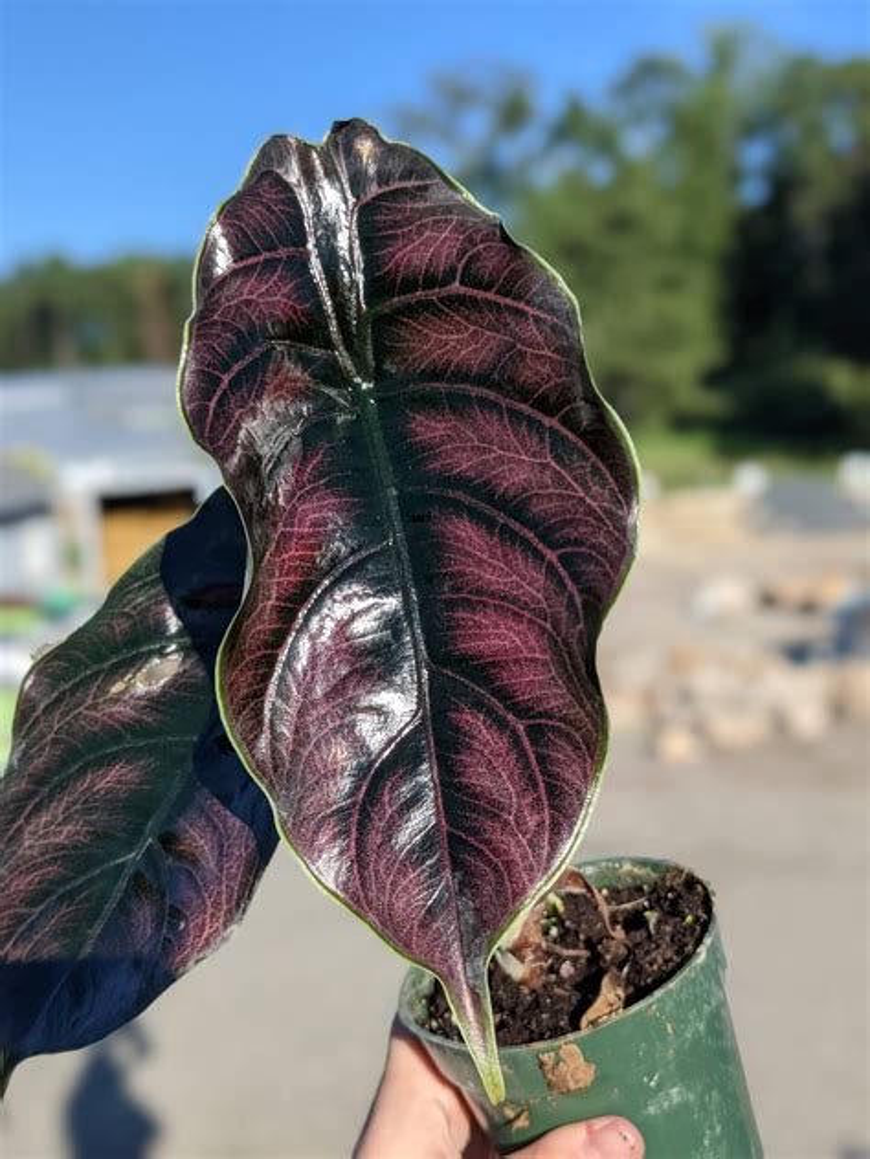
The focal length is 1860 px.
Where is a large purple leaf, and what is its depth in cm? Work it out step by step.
Location: (410, 540)
Edge pixels: (351, 121), (490, 1090)
Apparent span = √((490 - 351)² + (1090 - 121)²) = 979 px
True span ≈ 23.8 cm
Distance = focal length · true span / apparent span = 1860 · 23.8 / 979 = 45.2 cm
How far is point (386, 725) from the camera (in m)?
0.451
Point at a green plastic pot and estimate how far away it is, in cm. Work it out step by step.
Location: (619, 1060)
Edge pixels: (432, 1057), (740, 1064)
Apparent span = √((740 - 432)² + (1064 - 1057)²) = 308 px
True span ≈ 9.1 cm
Distance = focal length · true span / apparent span = 1860 · 9.1 / 308 = 55.0 cm
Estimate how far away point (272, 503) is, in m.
0.453
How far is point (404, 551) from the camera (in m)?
0.458
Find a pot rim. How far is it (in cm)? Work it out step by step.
Location: (608, 1022)
Edge pixels: (424, 1040), (714, 905)
Apparent span = √((714 - 424)² + (1040 - 905)²) = 320 px
True span ≈ 9.1 cm
Distance = focal length · true span / apparent span = 1860 · 9.1 / 320 = 52.9 cm
